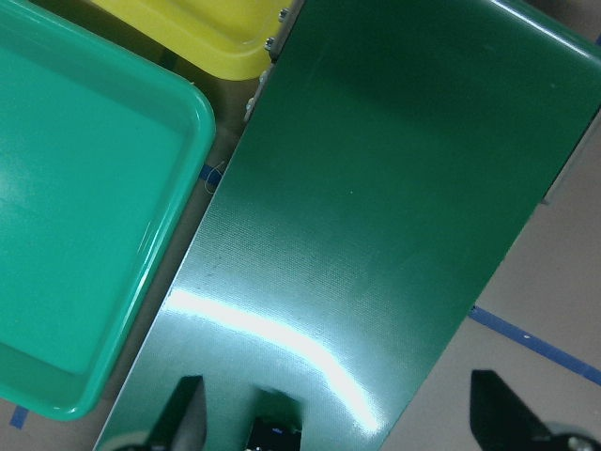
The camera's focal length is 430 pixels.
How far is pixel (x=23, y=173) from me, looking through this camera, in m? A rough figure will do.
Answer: 0.29 meters
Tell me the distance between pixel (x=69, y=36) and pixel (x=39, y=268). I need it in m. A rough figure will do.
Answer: 0.16 meters
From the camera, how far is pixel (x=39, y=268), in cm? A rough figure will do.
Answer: 30 centimeters
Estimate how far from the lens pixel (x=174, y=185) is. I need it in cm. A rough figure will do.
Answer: 27 centimeters
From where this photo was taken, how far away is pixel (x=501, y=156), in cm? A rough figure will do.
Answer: 22 centimeters
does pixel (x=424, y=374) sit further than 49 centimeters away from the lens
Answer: Nope
